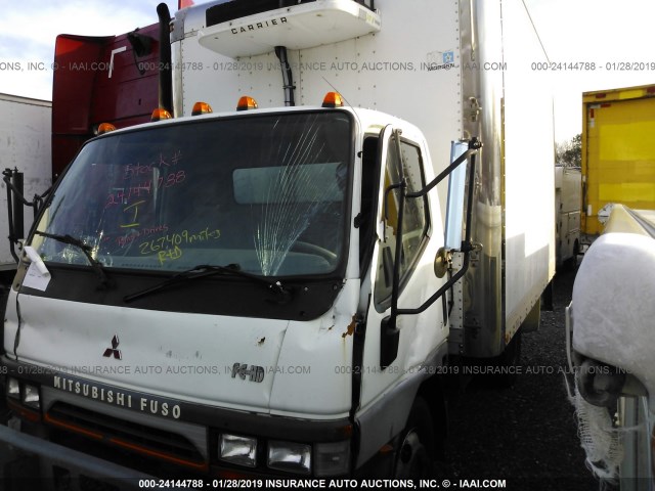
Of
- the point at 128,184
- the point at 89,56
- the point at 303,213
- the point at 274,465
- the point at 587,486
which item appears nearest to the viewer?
the point at 274,465

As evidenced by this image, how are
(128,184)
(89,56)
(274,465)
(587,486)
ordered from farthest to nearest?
1. (89,56)
2. (587,486)
3. (128,184)
4. (274,465)

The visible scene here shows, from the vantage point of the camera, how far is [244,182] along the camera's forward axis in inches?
95.3

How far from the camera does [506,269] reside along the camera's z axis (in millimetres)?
3480

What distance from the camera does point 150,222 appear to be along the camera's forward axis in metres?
2.47

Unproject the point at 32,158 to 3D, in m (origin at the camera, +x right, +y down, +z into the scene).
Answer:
(-3.65, -1.08, 6.43)

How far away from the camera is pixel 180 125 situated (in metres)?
2.69

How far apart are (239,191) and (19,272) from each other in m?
1.32

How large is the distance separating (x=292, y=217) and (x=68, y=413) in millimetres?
1315

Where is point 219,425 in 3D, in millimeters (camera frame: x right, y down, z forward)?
(-396, 659, 1911)

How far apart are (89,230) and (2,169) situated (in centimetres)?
440

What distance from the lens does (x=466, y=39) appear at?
10.3 ft

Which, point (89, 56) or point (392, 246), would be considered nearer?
point (392, 246)

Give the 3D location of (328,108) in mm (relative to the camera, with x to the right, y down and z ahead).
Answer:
(2, -629, 2398)

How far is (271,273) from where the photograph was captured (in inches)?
83.3

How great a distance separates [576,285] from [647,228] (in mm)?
683

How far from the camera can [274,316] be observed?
1.98 meters

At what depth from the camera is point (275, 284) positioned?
1984mm

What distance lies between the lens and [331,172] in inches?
89.5

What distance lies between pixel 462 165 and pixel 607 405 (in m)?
1.34

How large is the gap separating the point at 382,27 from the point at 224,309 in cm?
226

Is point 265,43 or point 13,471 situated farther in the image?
point 265,43

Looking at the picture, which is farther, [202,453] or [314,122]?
[314,122]
